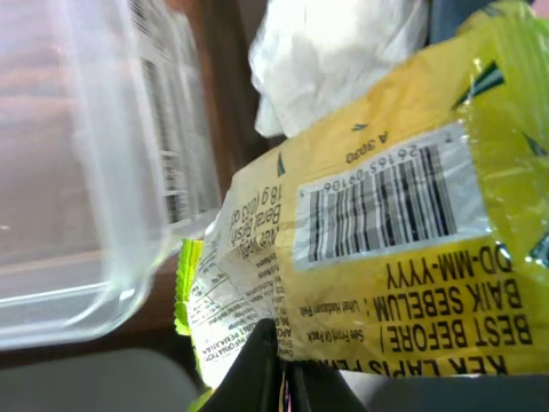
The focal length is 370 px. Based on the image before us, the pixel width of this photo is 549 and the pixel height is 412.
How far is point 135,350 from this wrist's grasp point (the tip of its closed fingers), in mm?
113

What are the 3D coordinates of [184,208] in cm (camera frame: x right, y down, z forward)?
(-3.3, 0.1, 13.7)

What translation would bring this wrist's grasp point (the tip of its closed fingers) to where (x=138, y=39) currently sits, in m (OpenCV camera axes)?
(-0.044, -0.088, 0.026)

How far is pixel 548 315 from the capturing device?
46 millimetres

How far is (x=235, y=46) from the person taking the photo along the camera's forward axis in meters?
0.175

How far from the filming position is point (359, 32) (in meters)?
0.142

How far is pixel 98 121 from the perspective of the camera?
9.1cm

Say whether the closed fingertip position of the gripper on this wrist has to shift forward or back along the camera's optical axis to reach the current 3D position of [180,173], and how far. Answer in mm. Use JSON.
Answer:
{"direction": "forward", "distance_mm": 40}

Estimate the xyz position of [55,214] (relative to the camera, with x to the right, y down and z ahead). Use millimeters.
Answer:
(-121, 5, 206)

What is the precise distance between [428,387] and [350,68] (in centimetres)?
14.9

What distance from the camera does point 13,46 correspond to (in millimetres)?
199

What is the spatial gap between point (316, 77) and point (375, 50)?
2.4cm

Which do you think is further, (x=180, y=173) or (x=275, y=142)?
(x=275, y=142)

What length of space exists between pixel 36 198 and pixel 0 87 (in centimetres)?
6.3

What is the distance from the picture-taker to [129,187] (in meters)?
0.093

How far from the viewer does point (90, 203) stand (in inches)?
7.88

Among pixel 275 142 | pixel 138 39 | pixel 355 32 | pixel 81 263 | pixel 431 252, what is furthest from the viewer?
pixel 81 263

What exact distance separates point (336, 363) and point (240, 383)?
17mm

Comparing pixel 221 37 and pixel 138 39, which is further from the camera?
pixel 221 37

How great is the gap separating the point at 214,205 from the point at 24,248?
0.125 m

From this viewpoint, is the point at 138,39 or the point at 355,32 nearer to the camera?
the point at 138,39

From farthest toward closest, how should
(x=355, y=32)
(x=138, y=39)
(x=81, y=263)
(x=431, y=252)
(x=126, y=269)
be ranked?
(x=81, y=263)
(x=355, y=32)
(x=138, y=39)
(x=126, y=269)
(x=431, y=252)

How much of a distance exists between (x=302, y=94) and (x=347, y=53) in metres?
0.023

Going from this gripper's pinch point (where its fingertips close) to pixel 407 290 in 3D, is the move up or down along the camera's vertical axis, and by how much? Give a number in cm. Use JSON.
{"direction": "up", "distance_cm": 2.1}

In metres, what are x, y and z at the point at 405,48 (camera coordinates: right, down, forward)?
(0.049, -0.059, 0.137)

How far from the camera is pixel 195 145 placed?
0.156 m

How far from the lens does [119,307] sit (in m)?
0.093
